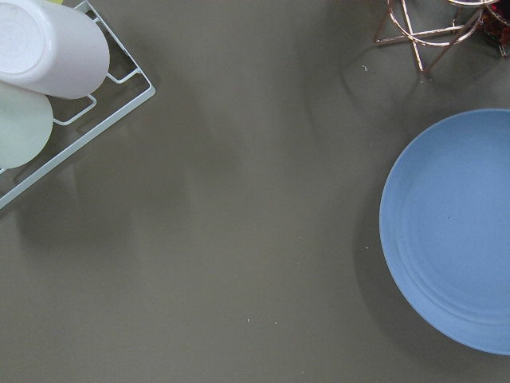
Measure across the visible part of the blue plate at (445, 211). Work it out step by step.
True size ≈ 20.1 cm
Opposite edges: (444, 120), (444, 333)
Size in the image = 333 − 120 = 213 px
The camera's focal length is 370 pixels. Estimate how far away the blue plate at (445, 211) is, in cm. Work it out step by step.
Depth = focal length × true size ÷ size in the image = 370 × 20.1 ÷ 213 = 34.9 cm
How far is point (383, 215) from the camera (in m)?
0.35
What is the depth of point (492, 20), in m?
0.37
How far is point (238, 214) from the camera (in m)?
0.38
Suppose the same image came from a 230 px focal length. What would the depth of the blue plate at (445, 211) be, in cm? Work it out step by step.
Depth = focal length × true size ÷ size in the image = 230 × 20.1 ÷ 213 = 21.7 cm
